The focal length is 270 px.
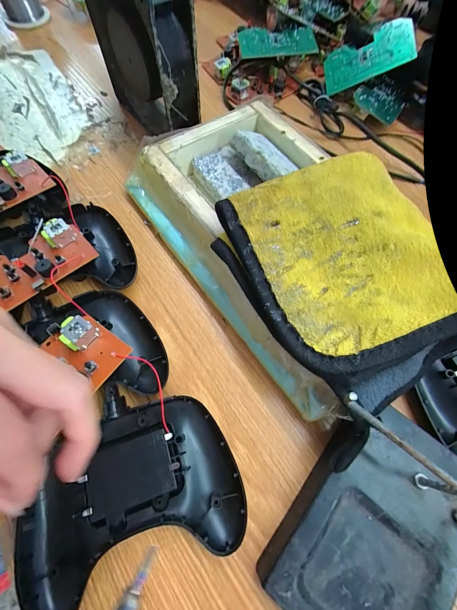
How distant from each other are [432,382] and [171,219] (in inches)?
9.83

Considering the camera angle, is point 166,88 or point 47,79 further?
point 47,79

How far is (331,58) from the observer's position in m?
0.330

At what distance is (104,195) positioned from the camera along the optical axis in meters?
0.262

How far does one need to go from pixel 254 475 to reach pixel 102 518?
0.093m

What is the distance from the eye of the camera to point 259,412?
0.192m

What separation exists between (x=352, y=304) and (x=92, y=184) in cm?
26.6

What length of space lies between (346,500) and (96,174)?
1.135 ft

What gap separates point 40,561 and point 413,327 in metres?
0.252

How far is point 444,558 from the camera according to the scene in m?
0.149

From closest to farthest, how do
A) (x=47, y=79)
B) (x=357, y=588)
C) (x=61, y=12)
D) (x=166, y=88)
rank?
(x=357, y=588), (x=166, y=88), (x=47, y=79), (x=61, y=12)

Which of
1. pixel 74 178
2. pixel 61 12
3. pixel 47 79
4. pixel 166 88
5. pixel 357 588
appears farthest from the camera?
pixel 61 12

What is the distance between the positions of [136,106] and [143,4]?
0.408 feet

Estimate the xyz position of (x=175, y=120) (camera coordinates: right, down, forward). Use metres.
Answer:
(-0.053, -0.184, 0.265)

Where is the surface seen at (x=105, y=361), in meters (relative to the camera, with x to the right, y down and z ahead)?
(-0.082, 0.038, 0.178)

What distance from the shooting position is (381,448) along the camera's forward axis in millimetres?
169

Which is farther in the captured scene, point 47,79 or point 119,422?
point 47,79

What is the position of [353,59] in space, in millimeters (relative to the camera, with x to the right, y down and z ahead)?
(148, -291, 316)

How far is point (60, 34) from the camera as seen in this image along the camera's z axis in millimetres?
369

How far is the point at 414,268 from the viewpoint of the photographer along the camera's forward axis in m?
0.167

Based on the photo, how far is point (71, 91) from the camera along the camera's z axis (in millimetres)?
321

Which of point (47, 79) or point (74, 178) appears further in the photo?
point (47, 79)

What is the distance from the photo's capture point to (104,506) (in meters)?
0.156
